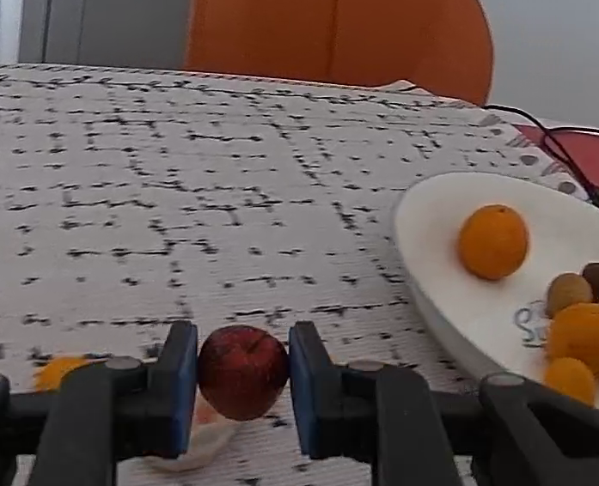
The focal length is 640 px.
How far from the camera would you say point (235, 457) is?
216mm

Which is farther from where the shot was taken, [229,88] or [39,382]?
[229,88]

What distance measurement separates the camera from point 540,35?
113.4cm

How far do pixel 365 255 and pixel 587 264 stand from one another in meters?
0.14

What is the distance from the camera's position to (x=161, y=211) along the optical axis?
1.057 ft

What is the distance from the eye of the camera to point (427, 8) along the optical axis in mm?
853

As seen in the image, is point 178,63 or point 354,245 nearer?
point 354,245

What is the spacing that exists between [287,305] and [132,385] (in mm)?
192

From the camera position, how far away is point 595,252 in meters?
0.37

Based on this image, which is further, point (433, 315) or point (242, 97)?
point (242, 97)

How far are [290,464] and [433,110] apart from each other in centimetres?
41.7

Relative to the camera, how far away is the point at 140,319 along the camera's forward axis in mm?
258

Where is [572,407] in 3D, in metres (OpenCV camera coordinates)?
(0.042, 0.026, 0.090)

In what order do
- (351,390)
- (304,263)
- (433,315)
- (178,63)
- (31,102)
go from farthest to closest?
(178,63), (31,102), (304,263), (433,315), (351,390)

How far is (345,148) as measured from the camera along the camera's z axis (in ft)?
1.44

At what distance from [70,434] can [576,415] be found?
7.2 centimetres

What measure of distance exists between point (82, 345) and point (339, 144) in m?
0.26

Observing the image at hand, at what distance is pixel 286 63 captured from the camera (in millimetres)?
765

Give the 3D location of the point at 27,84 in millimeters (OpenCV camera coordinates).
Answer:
(-191, -110, 413)

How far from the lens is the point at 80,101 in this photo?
41.1 cm

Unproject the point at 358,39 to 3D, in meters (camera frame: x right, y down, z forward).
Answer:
(0.084, -0.275, 0.841)

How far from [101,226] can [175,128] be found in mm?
129

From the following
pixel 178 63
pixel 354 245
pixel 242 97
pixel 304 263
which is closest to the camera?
pixel 304 263
